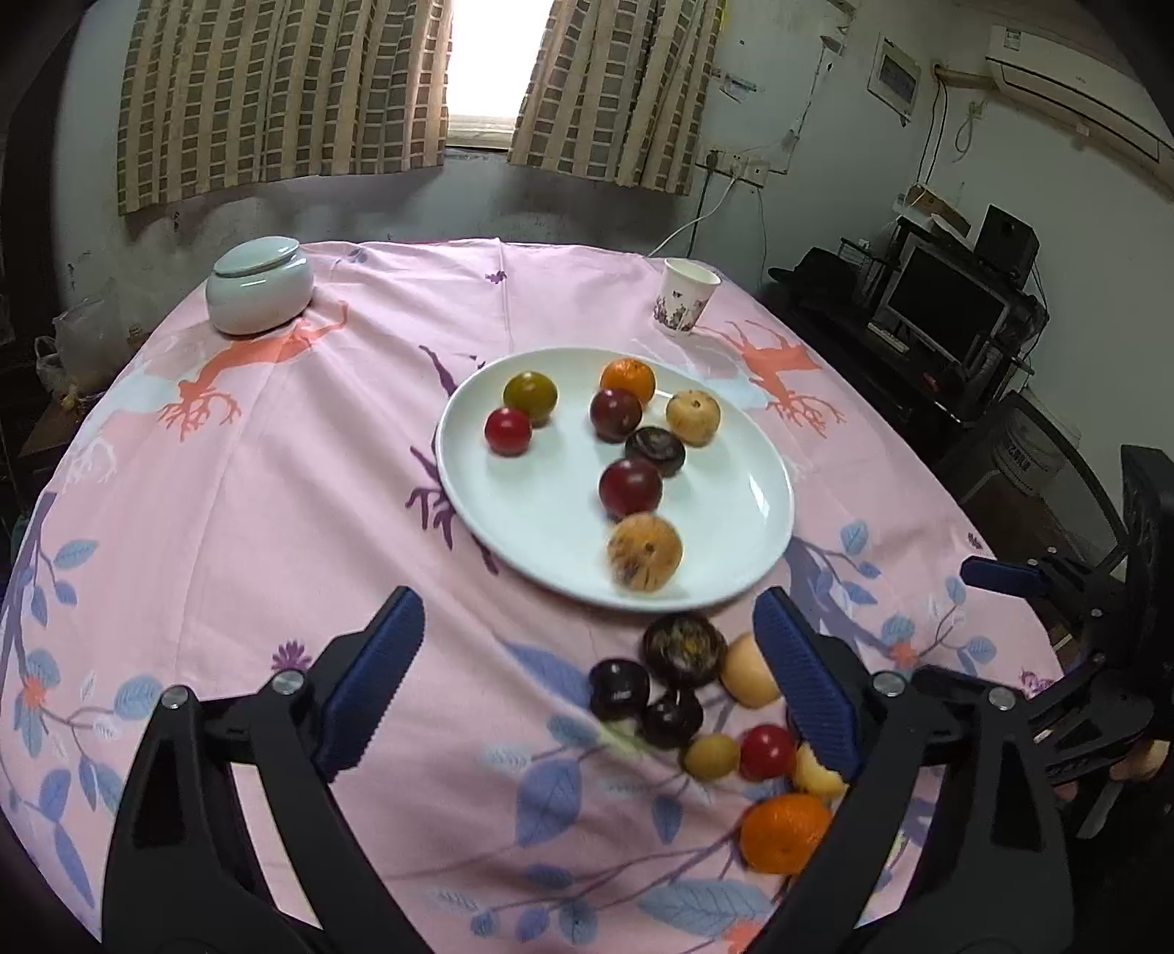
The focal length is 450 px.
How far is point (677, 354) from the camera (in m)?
0.494
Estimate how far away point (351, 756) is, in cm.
6.4
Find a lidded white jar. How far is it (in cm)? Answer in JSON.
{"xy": [259, 296], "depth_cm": 35.9}
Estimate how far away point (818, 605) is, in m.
0.279
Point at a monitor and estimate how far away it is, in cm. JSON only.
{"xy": [947, 301], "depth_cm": 105.7}
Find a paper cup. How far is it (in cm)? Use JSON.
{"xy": [687, 296], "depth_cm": 49.5}
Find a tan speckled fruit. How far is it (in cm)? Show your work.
Location: (644, 552)
Edges: (610, 538), (676, 568)
Span in pixels = √((676 − 610)² + (568 − 538)²) = 72 px
Real span ≈ 4.2 cm
Depth = focal length × real span ÷ span in pixels = 450 × 4.2 ÷ 72 = 26.2 cm
